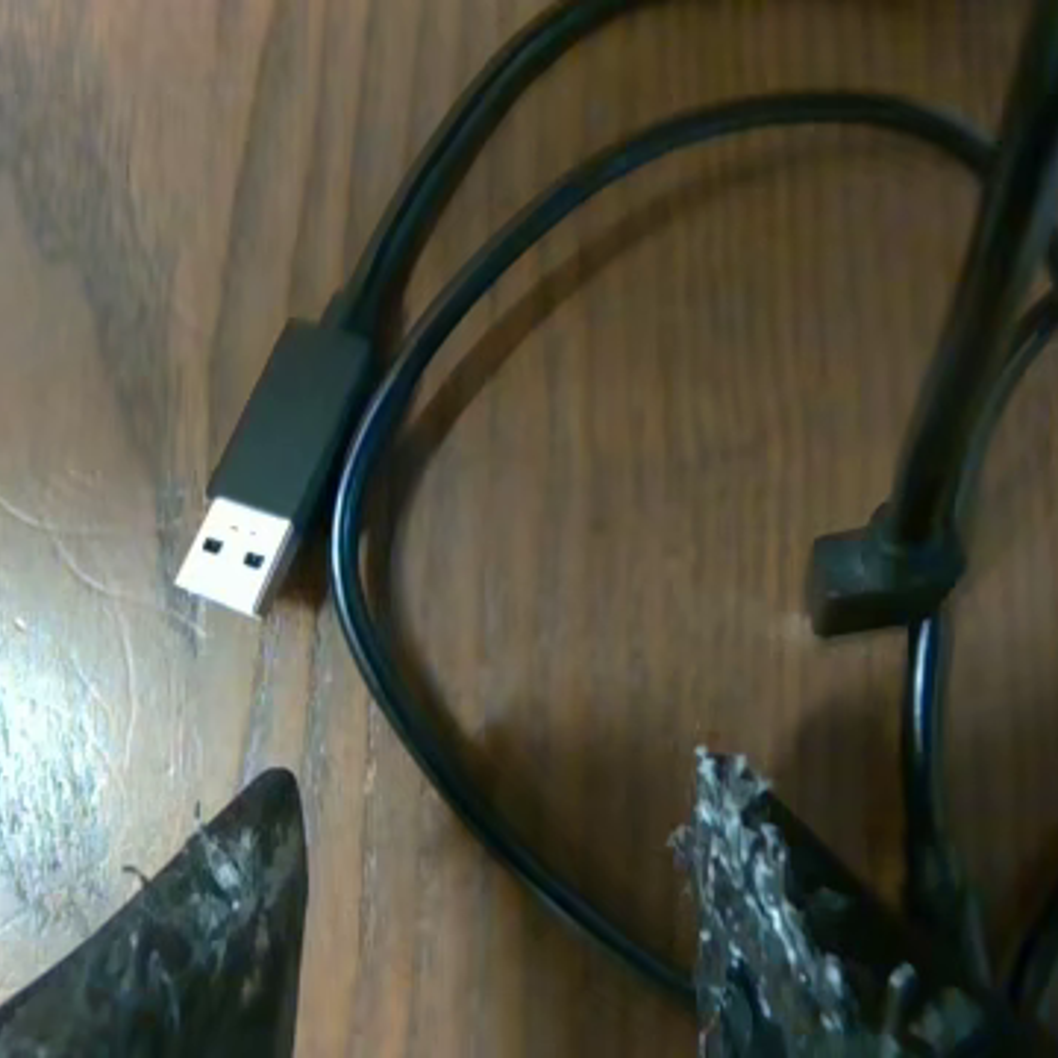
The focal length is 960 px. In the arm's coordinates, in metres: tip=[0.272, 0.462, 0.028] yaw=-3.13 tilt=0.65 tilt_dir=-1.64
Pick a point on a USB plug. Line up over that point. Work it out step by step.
USB plug: pixel (280, 459)
Where the gripper would land: (461, 841)
Offset right in the image: about -0.024 m
Offset up in the image: about 0.048 m
Image right, in the arm's axes = (cos(yaw), sin(yaw)) = (cos(-3.13), sin(-3.13)) = (-1.000, -0.012)
Image up, in the arm's axes = (-sin(yaw), cos(yaw)) = (0.012, -1.000)
Move = offset right * image right + offset up * image up = -0.024 * (-1.000, -0.012) + 0.048 * (0.012, -1.000) = (0.025, -0.048) m
Target = tip + move = (0.272, 0.462) + (0.025, -0.048) = (0.297, 0.414) m
Distance to move = sqrt(0.025^2 + (-0.048)^2) = 0.054 m
Lined up before moving (within 0.02 m)? 0.054 >= 0.02, so no
